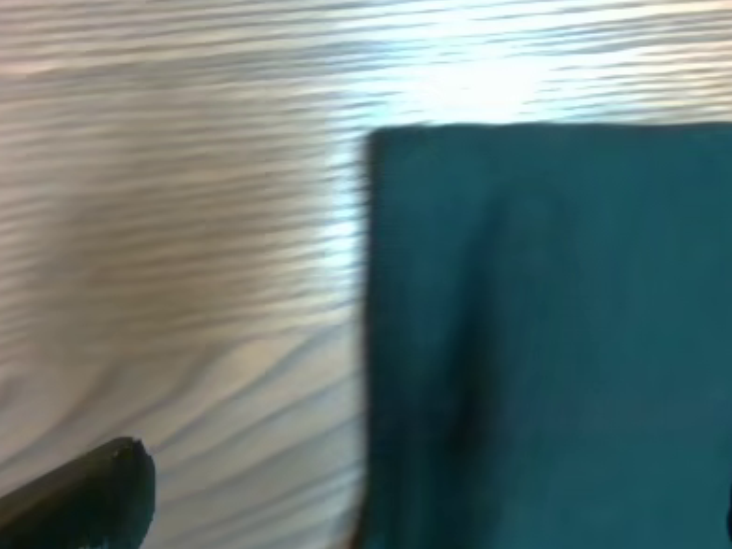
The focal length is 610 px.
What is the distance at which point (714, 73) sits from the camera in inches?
7.93

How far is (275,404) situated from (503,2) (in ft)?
0.503

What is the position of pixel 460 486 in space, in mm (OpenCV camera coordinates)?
(34, 75, 214)

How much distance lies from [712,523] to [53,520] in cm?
23.3

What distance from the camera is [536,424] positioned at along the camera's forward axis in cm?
21.3

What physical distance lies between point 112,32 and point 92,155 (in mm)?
38

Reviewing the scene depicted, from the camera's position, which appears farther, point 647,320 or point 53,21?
point 647,320

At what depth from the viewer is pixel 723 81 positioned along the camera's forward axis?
0.202 metres

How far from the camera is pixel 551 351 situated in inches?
8.29

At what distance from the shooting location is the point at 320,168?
0.199m

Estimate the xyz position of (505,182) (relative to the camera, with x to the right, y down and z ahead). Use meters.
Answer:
(0.048, -0.031, 0.202)

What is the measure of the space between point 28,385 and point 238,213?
0.272 ft

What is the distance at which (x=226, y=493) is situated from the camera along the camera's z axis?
21.0cm

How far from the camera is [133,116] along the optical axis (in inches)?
7.65

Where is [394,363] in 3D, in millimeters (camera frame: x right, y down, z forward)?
(11, 30, 208)

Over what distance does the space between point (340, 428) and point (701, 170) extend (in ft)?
0.515

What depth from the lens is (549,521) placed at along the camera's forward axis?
0.713 feet

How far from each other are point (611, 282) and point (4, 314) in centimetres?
19.7

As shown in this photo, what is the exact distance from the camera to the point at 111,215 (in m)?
0.198
